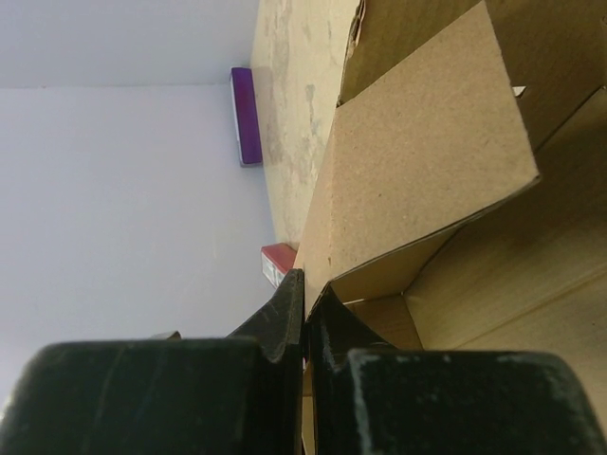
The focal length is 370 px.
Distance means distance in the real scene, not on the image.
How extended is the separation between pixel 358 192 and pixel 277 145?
20.44 inches

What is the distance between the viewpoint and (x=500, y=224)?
6.81 inches

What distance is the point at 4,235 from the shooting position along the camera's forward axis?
646 millimetres

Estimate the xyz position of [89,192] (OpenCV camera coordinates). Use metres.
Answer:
(-0.414, -0.076, 0.692)

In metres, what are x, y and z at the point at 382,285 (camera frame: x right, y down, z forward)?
(0.045, 0.033, 0.237)

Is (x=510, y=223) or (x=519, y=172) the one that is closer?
(x=519, y=172)

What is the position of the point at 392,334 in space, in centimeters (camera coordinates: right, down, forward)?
(5.3, 6.6, 24.3)

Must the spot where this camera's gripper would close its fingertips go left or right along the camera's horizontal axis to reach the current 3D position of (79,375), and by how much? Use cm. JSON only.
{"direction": "left", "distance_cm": 1.9}

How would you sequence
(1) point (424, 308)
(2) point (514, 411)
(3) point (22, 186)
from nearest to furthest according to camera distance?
(2) point (514, 411), (1) point (424, 308), (3) point (22, 186)

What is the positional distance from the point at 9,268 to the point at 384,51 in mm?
777

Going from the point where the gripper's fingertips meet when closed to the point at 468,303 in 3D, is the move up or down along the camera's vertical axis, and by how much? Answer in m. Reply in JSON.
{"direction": "down", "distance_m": 0.020}

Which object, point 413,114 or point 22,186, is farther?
point 22,186

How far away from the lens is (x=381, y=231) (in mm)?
81

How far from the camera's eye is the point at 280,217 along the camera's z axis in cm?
65.3

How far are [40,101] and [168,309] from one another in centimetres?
46.0

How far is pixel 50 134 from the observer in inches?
27.19

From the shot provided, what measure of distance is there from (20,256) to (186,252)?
0.280 meters

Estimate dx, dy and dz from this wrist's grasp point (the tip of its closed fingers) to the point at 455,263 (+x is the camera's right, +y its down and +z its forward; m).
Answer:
(0.081, -0.001, 0.057)

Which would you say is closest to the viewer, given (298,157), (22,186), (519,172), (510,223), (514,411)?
(514,411)

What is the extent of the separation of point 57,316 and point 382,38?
74.7cm

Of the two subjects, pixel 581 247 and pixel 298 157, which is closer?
pixel 581 247

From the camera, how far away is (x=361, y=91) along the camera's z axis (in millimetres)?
102

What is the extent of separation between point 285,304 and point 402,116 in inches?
2.28

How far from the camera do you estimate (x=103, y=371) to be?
0.032 m

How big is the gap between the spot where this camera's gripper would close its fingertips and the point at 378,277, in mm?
87

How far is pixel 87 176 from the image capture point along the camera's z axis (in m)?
0.695

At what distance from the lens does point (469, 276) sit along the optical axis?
0.197 meters
